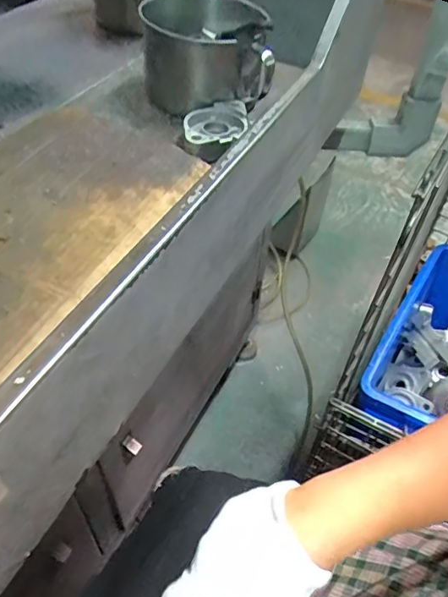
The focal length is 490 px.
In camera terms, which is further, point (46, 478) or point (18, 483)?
point (46, 478)

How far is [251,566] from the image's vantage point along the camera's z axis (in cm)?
31.2

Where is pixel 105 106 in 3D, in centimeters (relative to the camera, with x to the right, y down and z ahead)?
(-13.2, -21.4, 56.1)

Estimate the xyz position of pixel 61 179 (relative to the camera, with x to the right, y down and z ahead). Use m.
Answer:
(-0.138, -0.100, 0.426)

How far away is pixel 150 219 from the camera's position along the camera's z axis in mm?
404

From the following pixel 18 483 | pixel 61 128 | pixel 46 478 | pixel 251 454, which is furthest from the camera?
pixel 251 454

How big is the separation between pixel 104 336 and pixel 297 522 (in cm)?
17.4

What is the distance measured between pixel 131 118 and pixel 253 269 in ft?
1.653

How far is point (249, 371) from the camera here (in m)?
1.314

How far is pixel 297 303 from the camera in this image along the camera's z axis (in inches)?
57.81

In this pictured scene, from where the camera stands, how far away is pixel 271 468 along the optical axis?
1128 mm

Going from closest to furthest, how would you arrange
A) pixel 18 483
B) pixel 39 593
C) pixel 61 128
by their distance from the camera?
1. pixel 18 483
2. pixel 61 128
3. pixel 39 593

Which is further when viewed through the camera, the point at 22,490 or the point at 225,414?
the point at 225,414

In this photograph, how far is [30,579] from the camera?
0.696 meters

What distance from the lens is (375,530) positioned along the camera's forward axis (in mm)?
306

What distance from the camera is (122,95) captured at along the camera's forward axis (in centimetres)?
56.8

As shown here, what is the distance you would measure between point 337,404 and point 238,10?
0.524 meters

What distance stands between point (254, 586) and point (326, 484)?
80mm

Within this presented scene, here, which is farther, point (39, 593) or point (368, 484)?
point (39, 593)

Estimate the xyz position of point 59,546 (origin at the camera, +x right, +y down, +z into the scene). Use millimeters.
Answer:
(-207, 313, 610)

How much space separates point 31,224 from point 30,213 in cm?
1.3

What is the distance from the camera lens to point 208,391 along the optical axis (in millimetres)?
1038

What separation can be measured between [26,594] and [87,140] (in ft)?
2.086
